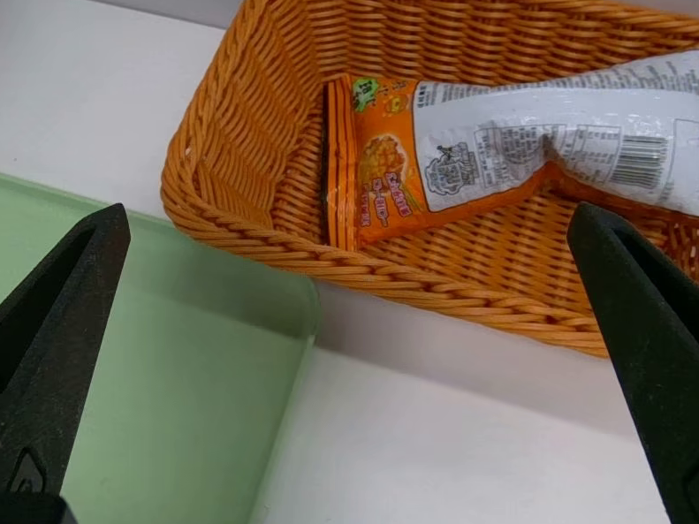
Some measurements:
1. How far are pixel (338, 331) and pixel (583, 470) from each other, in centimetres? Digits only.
14.2
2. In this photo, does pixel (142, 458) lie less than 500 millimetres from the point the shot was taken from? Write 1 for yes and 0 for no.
1
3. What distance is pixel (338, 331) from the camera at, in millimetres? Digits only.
325
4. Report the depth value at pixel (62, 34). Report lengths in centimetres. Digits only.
40.8
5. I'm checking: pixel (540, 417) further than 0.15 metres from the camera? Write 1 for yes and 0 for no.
1
